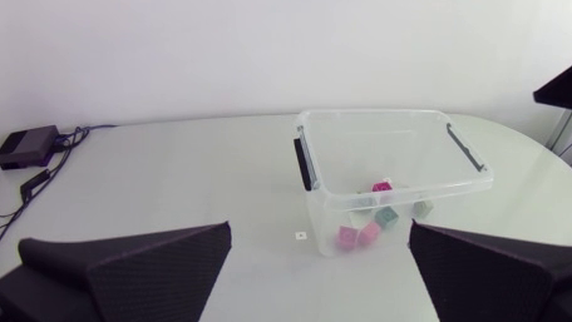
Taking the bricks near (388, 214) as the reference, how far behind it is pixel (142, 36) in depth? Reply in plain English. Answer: The depth of pixel (142, 36) exceeds that of the bricks near (388, 214) by 21 cm.
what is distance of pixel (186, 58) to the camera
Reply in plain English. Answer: The distance between the lens and pixel (186, 58) is 63 cm.
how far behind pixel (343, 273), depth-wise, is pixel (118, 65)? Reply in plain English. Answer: The difference in camera distance, pixel (118, 65) minus pixel (343, 273), is 18 cm.
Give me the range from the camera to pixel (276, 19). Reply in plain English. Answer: By my estimate, pixel (276, 19) is 60 cm from the camera.
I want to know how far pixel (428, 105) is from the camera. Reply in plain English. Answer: The camera is separated from pixel (428, 105) by 81 cm.
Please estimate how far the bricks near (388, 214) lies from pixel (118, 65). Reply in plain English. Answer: From the bricks near (388, 214) to pixel (118, 65) it is 69 cm.
